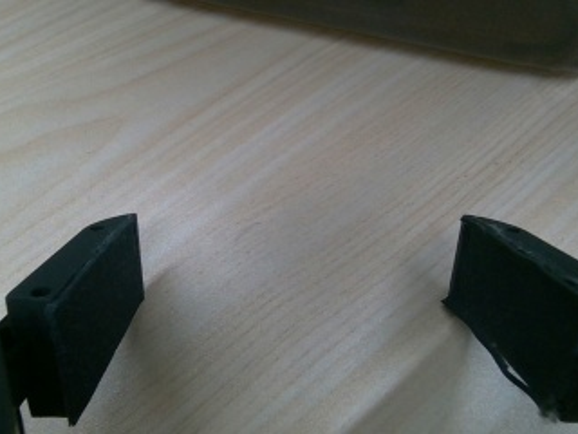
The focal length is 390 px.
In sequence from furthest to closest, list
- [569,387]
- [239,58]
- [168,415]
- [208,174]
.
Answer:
[239,58], [208,174], [168,415], [569,387]

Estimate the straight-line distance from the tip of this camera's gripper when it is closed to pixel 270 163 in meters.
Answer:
0.027

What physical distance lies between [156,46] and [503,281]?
13.8 centimetres

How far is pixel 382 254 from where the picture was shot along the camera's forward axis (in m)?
0.111

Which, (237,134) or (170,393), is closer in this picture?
(170,393)

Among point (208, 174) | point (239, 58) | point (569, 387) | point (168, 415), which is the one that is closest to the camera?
point (569, 387)

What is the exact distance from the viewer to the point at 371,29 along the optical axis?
0.504 ft

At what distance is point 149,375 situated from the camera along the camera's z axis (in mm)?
93

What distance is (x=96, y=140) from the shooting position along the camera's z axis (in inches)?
4.91

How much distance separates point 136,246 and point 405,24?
13.1cm

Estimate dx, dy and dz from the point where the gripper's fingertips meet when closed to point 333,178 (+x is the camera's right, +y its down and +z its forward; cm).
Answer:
(1.2, -1.9, 0.8)

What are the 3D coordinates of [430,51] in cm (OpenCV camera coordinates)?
(5.3, -6.2, 15.0)

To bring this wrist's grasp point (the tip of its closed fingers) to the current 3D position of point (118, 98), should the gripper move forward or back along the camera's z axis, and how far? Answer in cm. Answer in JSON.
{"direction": "forward", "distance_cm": 1.9}

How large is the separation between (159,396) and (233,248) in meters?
0.042

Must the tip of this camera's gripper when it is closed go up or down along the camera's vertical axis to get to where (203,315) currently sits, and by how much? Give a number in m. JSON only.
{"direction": "down", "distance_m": 0.018}

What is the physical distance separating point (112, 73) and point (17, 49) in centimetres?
4.2

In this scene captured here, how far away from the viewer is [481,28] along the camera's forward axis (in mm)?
151

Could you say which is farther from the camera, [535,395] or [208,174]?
[208,174]

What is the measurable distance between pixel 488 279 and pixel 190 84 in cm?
11.2

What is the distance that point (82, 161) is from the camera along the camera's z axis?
0.396 ft

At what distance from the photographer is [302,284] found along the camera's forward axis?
4.16 inches

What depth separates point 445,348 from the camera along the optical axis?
100mm

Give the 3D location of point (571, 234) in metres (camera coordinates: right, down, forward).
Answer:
(0.080, 0.005, 0.117)

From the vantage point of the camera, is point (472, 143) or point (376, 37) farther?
point (376, 37)

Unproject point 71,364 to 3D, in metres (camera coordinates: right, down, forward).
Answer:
(-0.034, 0.023, 0.059)

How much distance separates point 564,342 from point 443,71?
0.107 metres

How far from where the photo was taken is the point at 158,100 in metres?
0.134
